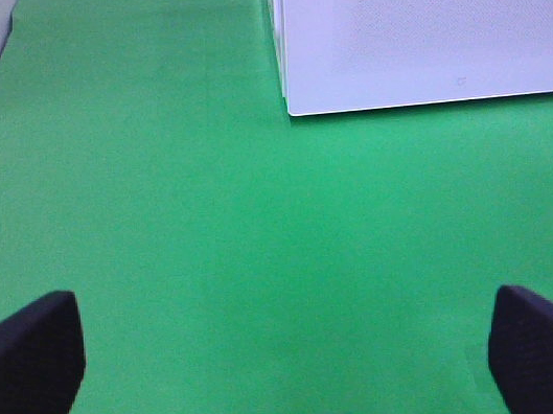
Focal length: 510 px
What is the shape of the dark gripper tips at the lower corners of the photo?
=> They are roughly wedge-shaped, with rounded ends pointing inward.
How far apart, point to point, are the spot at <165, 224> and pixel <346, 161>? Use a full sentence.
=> The estimated distance from pixel <346, 161> to the spot at <165, 224> is 18.3 cm.
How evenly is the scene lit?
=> Fairly evenly lit.
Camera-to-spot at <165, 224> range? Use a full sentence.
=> The depth of the spot at <165, 224> is 47.1 cm.
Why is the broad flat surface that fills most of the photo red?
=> The broad flat surface is not red; it is green.
